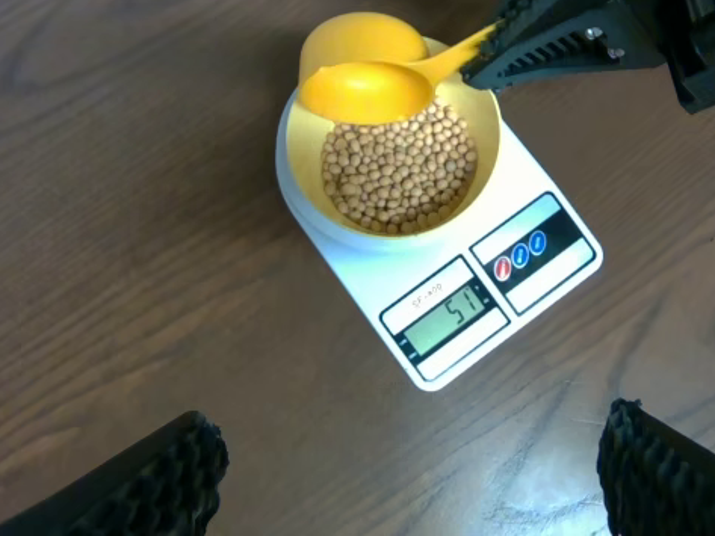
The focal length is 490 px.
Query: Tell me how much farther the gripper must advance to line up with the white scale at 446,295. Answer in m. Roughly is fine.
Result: about 0.21 m
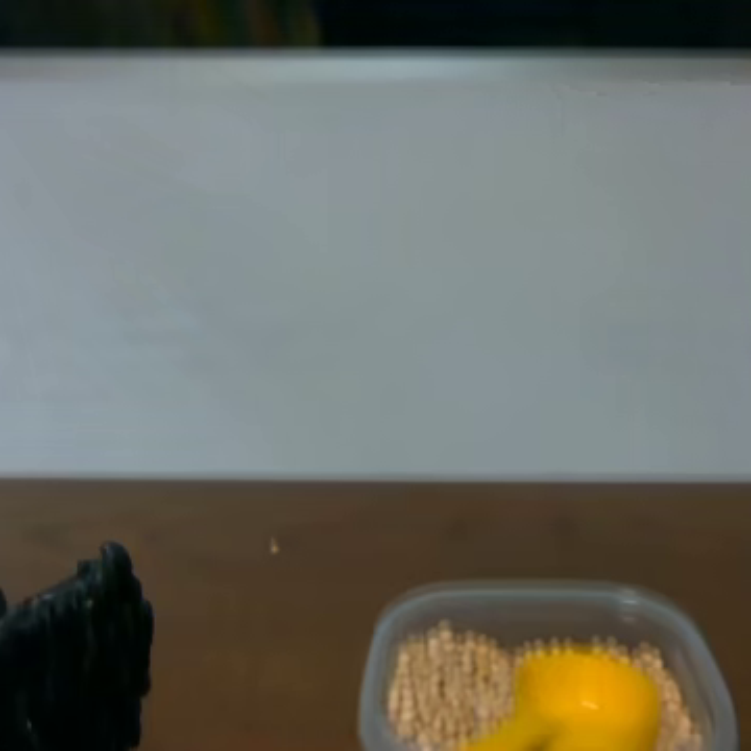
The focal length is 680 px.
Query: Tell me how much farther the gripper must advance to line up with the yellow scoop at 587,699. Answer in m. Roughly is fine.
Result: about 0.14 m
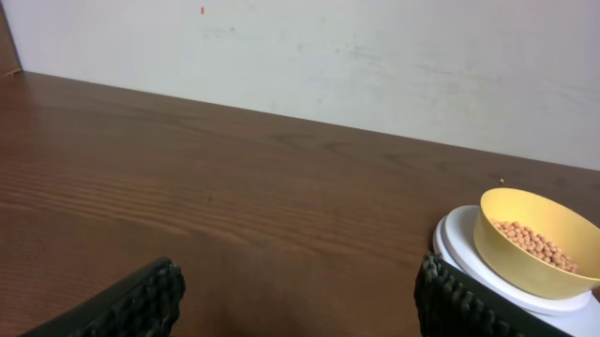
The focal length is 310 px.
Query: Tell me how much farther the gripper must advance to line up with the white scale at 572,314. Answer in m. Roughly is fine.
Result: about 0.12 m
